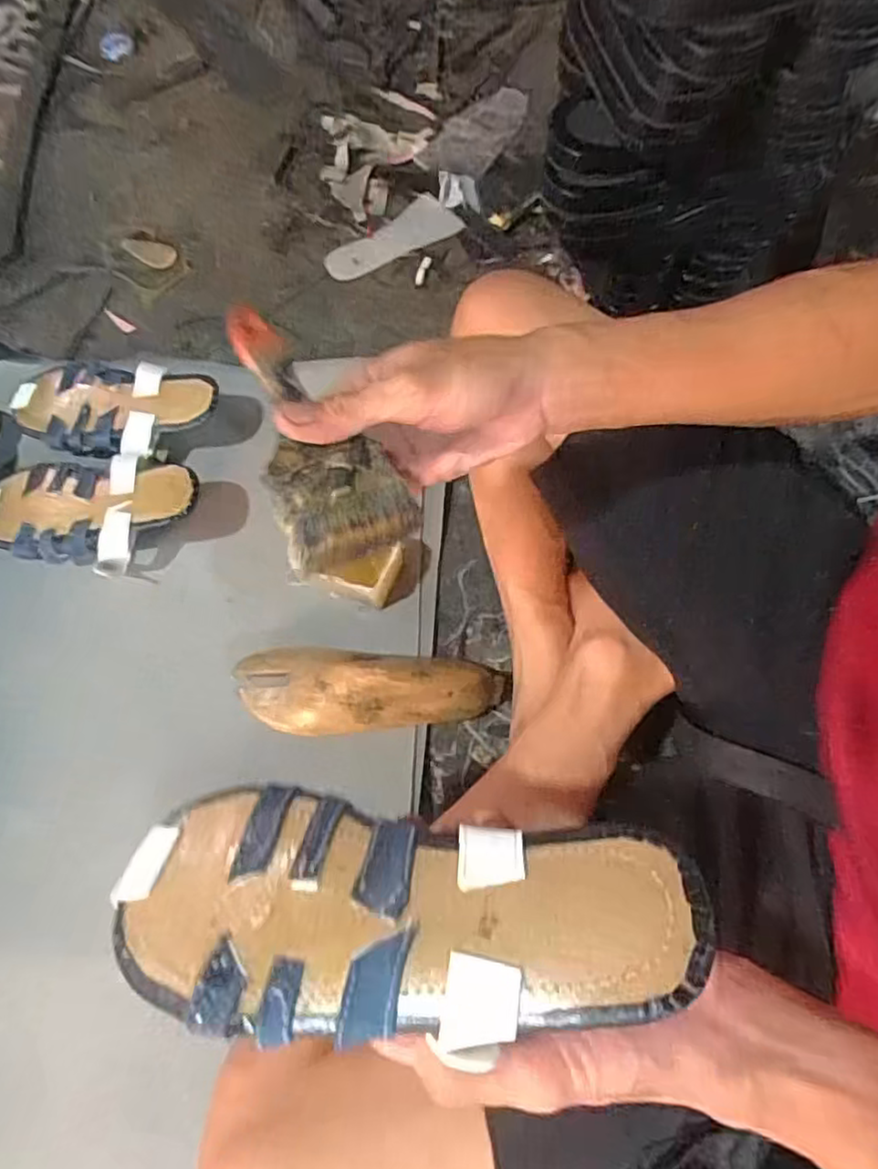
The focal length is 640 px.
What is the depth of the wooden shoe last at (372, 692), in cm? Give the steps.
Opposite edges: (238, 692), (510, 692)
True span across the line of sight: about 24.5 cm
Span in the image = 510 - 238 = 272 px
Depth = focal length * true span / span in the image = 640 * 24.5 / 272 = 57.6 cm
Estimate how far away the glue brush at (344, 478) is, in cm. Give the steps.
Opposite edges: (248, 307), (333, 579)
True span across the line of sight: about 14.0 cm
Span in the image = sqrt((333 - 248)^2 + (579 - 307)^2) = 285 px
Depth = focal length * true span / span in the image = 640 * 14.0 / 285 = 31.4 cm
